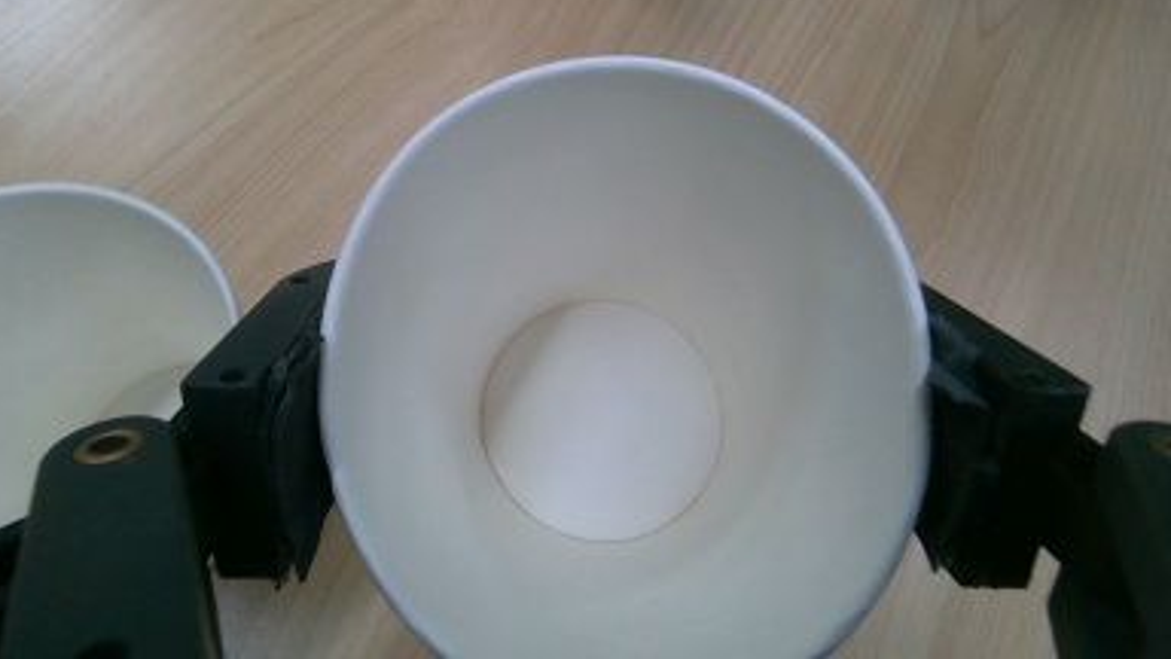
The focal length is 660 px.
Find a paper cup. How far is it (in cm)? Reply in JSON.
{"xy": [626, 364], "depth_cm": 13.4}
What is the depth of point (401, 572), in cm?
7.5
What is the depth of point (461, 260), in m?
0.102
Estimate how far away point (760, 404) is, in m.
0.108
